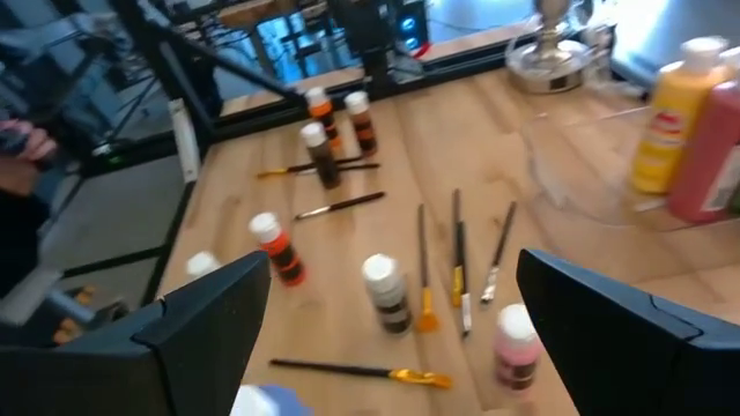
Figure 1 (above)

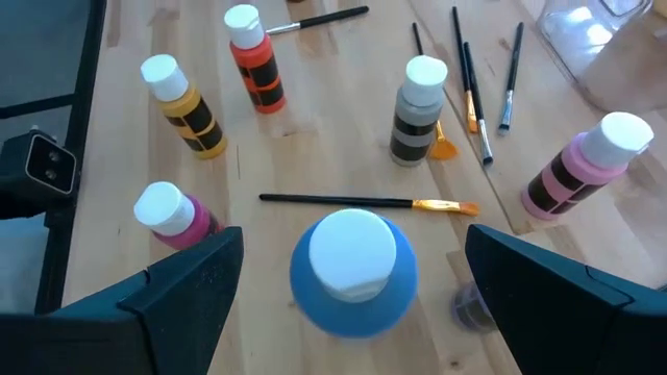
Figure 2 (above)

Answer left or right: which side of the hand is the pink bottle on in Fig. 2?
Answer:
Right
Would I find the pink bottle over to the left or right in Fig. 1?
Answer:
Right
